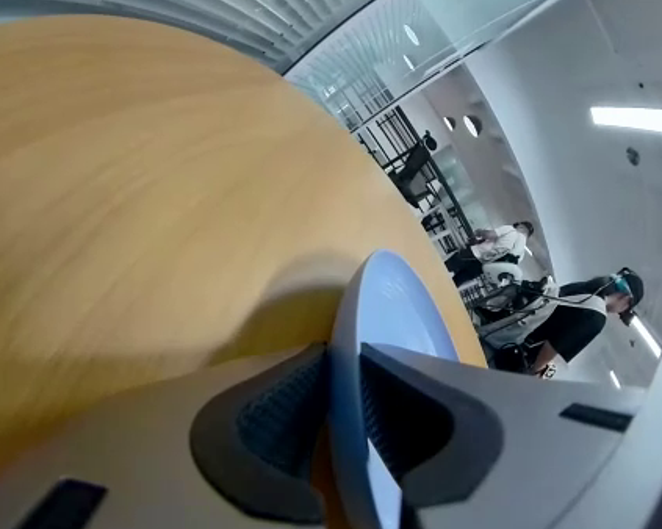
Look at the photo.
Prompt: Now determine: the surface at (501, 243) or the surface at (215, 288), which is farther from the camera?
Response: surface at (501, 243)

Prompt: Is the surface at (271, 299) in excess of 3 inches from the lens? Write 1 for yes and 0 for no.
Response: 1

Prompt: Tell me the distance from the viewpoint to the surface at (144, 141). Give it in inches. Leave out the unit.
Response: 3.9

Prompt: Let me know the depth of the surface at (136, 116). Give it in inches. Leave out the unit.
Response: 3.8

